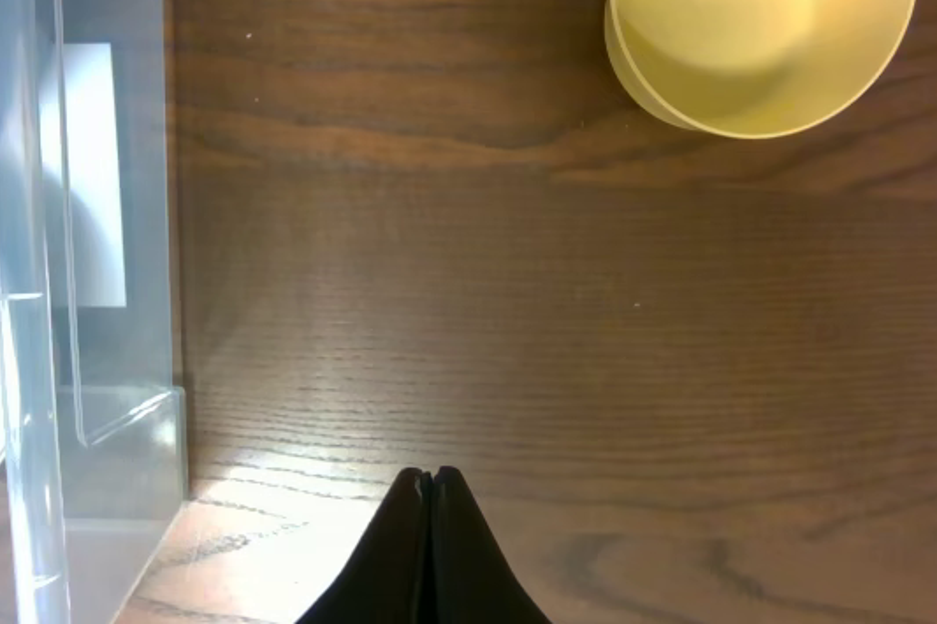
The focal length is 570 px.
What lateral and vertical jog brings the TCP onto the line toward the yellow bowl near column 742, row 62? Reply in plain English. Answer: Shift 148 millimetres to the right and 65 millimetres up.
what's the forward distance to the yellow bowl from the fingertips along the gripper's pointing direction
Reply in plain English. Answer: Roughly 218 millimetres.
